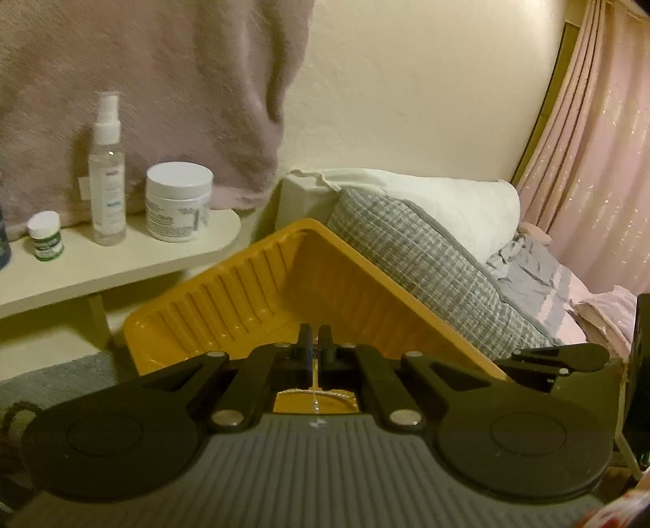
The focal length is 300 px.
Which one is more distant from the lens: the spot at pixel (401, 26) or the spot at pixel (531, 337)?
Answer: the spot at pixel (401, 26)
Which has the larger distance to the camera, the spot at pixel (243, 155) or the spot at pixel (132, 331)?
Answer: the spot at pixel (243, 155)
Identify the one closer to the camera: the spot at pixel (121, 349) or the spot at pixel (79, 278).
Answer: the spot at pixel (79, 278)
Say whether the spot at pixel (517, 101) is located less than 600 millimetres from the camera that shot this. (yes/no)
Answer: no
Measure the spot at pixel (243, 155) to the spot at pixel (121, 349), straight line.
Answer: roughly 235 millimetres
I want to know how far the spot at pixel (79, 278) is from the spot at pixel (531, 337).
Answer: roughly 432 millimetres
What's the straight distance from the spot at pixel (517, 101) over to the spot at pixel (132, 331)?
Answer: roughly 1542 millimetres
